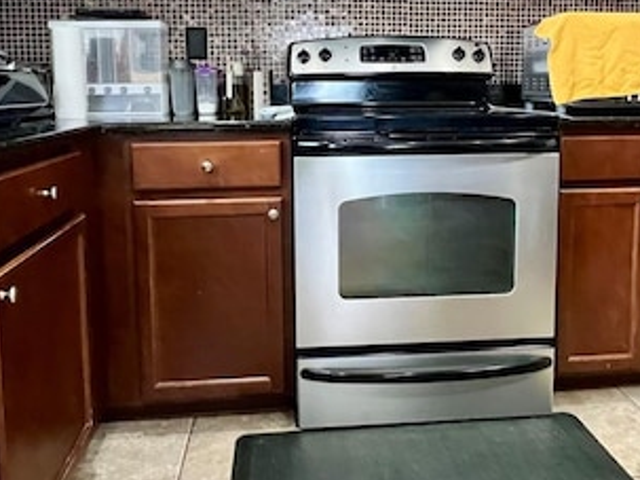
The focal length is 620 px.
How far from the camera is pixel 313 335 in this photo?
5.89 feet

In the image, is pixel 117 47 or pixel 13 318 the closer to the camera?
pixel 13 318

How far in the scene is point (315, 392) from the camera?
1.82m

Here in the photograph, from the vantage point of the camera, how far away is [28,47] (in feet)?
6.96

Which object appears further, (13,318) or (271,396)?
(271,396)

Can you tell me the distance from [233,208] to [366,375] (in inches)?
23.5

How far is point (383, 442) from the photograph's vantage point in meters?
1.78

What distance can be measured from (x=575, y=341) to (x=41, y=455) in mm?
1468

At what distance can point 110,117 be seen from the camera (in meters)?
1.82

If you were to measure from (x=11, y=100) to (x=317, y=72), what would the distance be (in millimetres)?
890

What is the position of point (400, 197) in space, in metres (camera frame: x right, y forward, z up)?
(0.23, 1.73, 0.13)

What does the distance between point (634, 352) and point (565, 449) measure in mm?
444

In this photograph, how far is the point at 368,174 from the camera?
170 cm

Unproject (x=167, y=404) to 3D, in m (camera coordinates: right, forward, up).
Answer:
(-0.44, 1.89, -0.46)

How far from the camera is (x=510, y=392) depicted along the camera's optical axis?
1.87 metres

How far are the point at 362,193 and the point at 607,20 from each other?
947 mm

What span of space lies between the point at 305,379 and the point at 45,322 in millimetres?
751

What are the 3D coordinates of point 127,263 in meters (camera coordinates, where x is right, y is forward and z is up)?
(-0.52, 1.73, -0.05)

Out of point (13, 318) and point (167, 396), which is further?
point (167, 396)

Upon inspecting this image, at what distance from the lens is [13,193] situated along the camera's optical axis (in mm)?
1125

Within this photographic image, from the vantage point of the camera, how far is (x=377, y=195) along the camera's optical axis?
5.65ft
